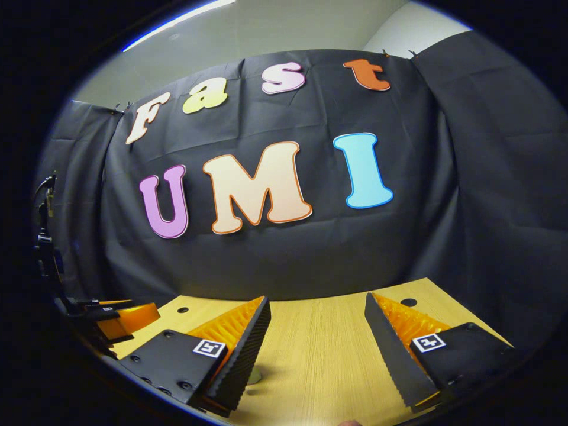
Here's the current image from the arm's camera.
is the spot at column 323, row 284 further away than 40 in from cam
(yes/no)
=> no
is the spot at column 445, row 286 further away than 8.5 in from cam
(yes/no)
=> yes
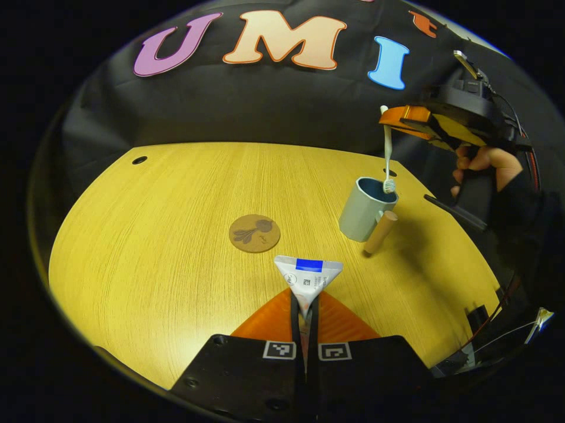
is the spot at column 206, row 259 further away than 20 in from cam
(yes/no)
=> no
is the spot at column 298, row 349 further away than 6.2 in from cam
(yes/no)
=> no
